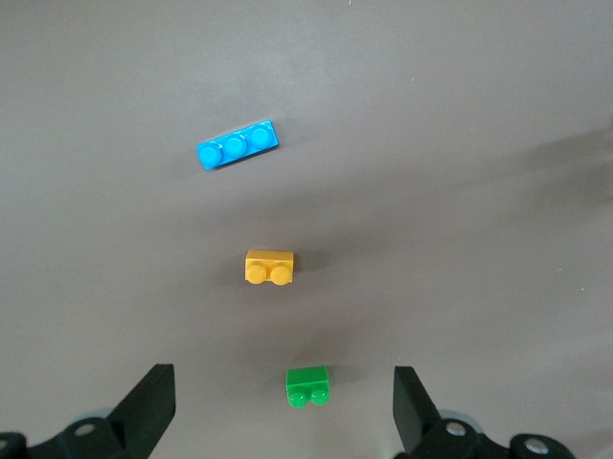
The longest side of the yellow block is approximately 0.064 m.
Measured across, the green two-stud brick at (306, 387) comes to 0.064 m.
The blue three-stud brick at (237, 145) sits 0.429 m from the camera.
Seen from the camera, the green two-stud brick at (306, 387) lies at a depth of 0.537 m.
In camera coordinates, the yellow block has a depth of 0.485 m.
